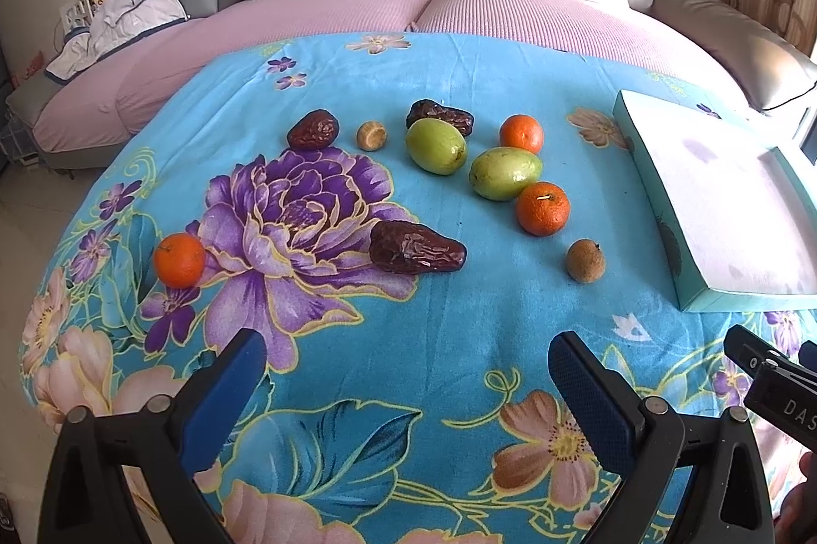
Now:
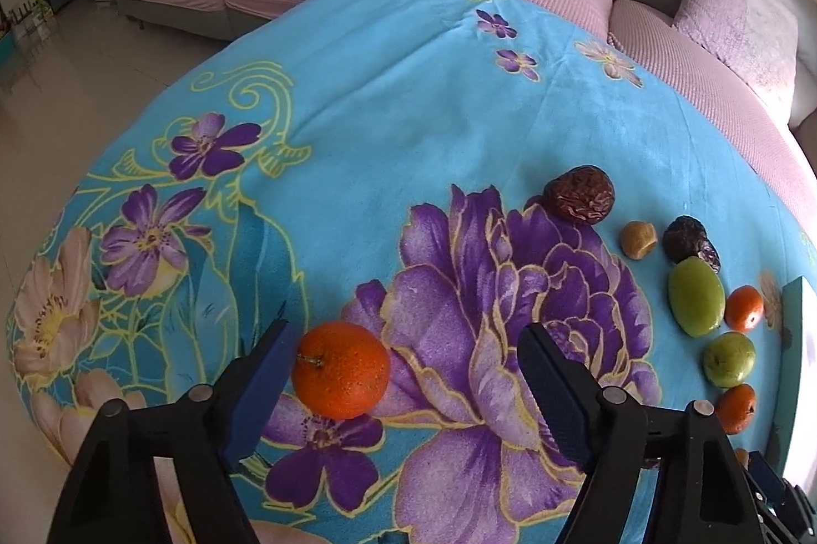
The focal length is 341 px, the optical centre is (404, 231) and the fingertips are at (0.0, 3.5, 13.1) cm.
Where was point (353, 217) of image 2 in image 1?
[183, 196]
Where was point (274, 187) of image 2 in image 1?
[146, 201]
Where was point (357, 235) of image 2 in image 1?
[186, 203]
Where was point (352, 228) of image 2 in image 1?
[184, 201]
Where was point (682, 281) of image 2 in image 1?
[411, 141]
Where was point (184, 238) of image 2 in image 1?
[109, 242]
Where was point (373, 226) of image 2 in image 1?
[193, 196]
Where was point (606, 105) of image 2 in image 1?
[362, 73]
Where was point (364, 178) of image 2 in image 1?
[188, 178]
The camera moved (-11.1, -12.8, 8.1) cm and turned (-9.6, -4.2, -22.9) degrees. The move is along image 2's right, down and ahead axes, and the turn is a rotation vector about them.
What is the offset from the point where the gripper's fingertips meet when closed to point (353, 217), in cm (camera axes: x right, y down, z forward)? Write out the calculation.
Match in image 1: (183, 196)
Lens distortion: too large to triangulate
Depth by eye: about 16.0 cm
Right of the camera = (x - centre x) * depth / focal length = (353 - 404) * 16.0 / 341 = -2.4 cm
Down from the camera = (y - centre y) * depth / focal length = (217 - 231) * 16.0 / 341 = -0.7 cm
From the fingertips = (right, down, depth) - fingertips = (-2.4, -0.7, 16.0) - (0.0, 3.5, 13.1) = (-2.4, -4.2, 2.9) cm
Would the fingertips close on that exact spot? no
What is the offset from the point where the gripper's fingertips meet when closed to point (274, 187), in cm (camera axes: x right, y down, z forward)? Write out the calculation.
Match in image 1: (146, 201)
Lens distortion: too large to triangulate
Depth by eye: about 16.0 cm
Right of the camera: about -6.5 cm
Down from the camera: about -2.2 cm
From the fingertips = (right, down, depth) - fingertips = (-6.5, -2.2, 16.0) - (0.0, 3.5, 13.1) = (-6.5, -5.7, 2.9) cm
Would the fingertips close on that exact spot? no
